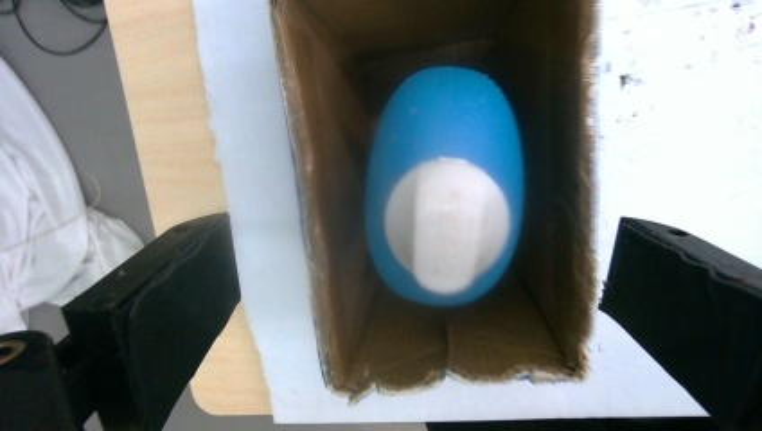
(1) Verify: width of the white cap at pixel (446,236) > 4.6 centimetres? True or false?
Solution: false
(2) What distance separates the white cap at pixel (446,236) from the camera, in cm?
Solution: 9.5 centimetres
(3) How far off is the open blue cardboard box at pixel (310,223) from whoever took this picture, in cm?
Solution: 13.8 centimetres
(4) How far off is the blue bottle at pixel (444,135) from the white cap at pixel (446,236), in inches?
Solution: 1.3 inches
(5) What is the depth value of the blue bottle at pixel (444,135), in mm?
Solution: 111 millimetres
